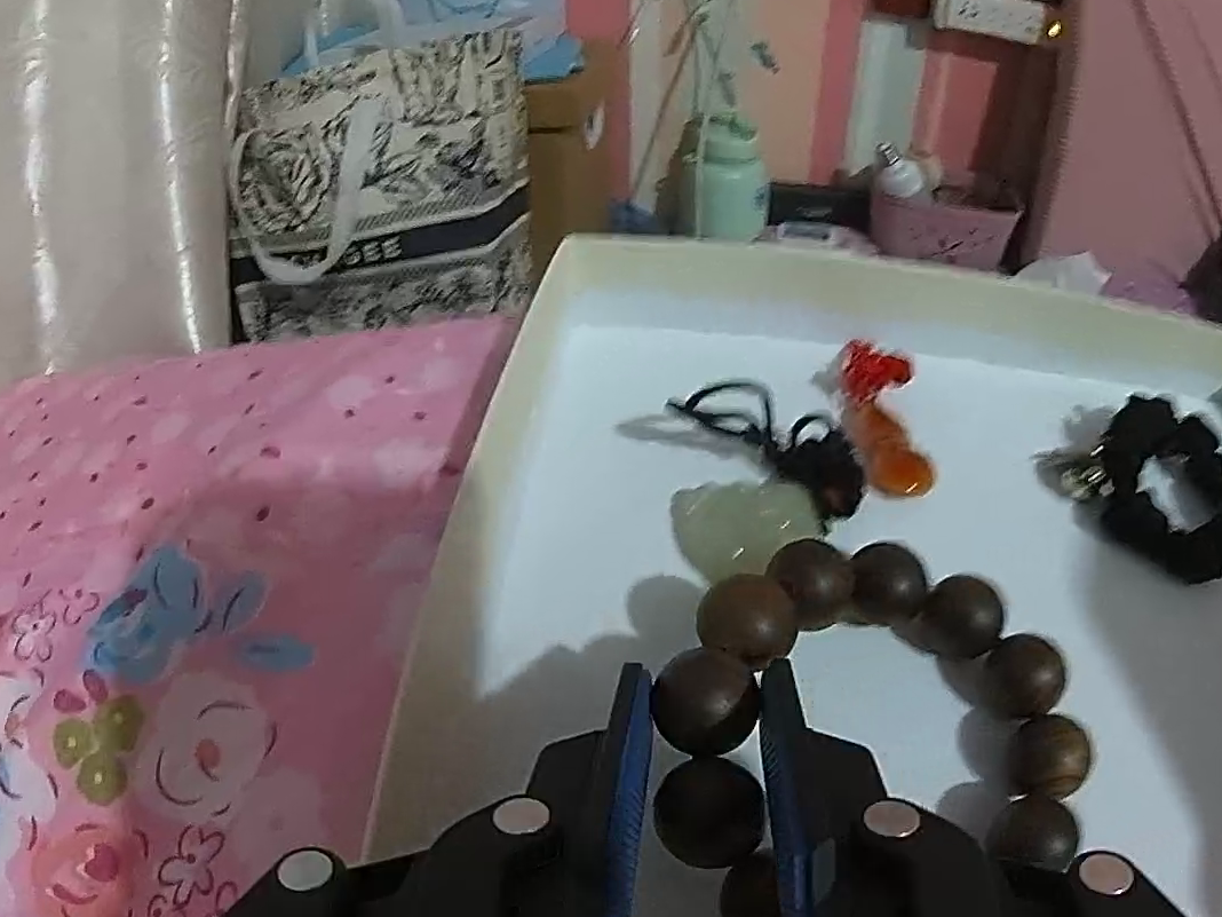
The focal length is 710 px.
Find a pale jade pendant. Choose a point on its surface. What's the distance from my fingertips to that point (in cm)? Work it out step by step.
Where the fingertips would meet: at (702, 696), depth ≈ 13.1 cm
Pale jade pendant: at (734, 527), depth ≈ 16.5 cm
Forward = object depth - fingertip depth = 16.5 - 13.1 = 3.4 cm
Right of the fingertips ≈ 0.7 cm
Down from the fingertips ≈ -3.1 cm
Total distance = √(forward² + right² + down²) = √(3.4² + 0.7² + (-3.1)²) = 4.7 cm
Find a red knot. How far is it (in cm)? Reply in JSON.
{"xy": [875, 371], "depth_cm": 19.8}
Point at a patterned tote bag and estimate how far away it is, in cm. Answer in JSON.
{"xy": [385, 183], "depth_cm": 44.3}
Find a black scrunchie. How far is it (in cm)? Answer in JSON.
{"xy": [1180, 492], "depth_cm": 19.3}
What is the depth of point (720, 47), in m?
0.742
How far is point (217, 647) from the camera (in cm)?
13.7
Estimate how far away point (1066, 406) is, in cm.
21.3
